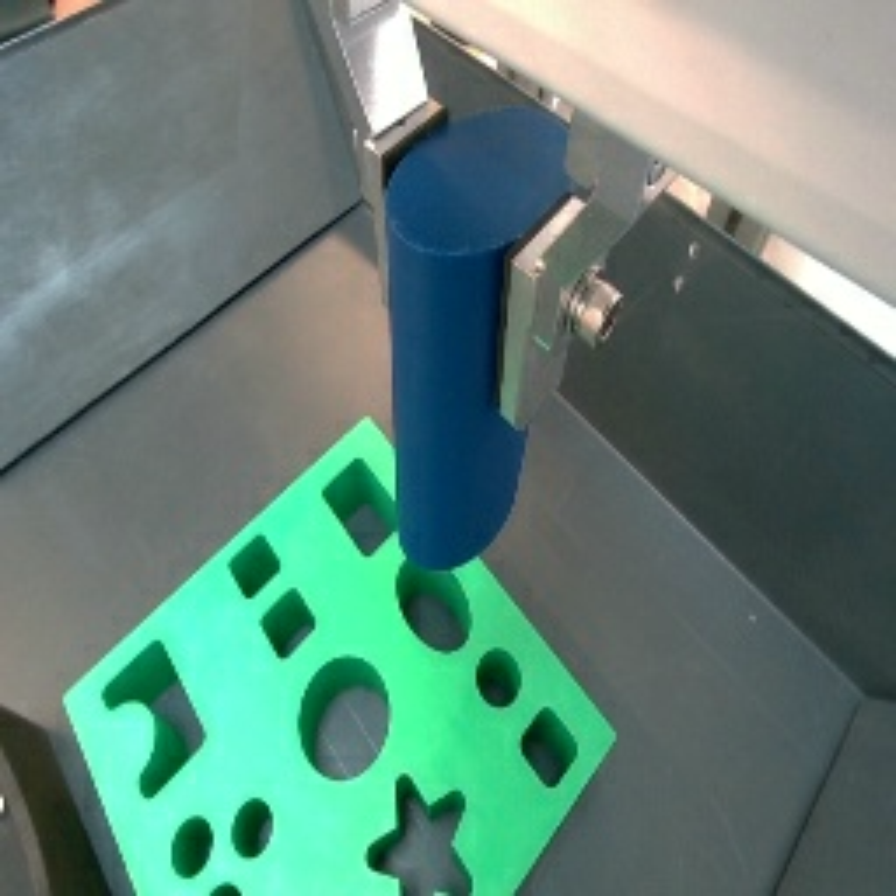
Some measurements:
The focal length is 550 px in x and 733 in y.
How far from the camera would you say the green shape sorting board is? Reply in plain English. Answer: About 34.7 cm from the camera.
